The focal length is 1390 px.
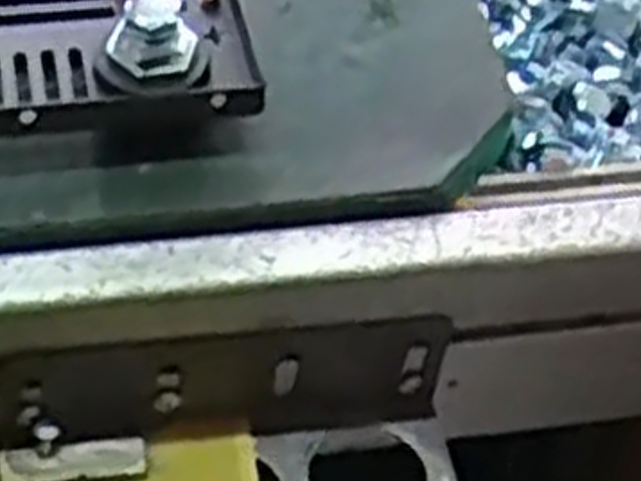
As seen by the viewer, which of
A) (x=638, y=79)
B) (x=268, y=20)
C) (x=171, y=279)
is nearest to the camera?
(x=171, y=279)

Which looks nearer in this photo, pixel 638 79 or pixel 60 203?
pixel 60 203

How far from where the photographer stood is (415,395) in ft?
1.62

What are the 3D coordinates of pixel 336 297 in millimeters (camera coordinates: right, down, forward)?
(5, 18, 448)

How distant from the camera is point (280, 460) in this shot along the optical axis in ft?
1.58

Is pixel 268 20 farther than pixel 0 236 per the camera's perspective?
Yes

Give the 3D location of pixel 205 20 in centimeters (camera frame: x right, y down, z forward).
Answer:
(-4.1, -7.8, 48.9)

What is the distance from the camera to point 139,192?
1.468 feet

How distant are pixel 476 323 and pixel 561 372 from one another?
1.93 inches

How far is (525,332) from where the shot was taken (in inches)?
19.15

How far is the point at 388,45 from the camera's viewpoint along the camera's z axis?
51.1cm

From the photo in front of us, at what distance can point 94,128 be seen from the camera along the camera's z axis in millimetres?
450

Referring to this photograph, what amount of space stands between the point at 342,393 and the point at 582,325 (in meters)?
0.09

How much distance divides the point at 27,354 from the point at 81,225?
4.4cm

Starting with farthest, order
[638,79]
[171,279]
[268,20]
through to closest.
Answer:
1. [638,79]
2. [268,20]
3. [171,279]

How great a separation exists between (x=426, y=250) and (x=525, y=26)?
20.7cm

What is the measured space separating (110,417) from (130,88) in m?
0.11

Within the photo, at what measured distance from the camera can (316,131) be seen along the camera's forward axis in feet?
1.52

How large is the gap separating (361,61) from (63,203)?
0.406 ft

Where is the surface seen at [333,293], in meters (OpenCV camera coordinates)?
(0.004, 0.017, 0.446)

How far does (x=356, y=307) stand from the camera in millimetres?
454

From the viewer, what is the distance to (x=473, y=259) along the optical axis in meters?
0.45

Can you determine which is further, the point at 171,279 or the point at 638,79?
the point at 638,79
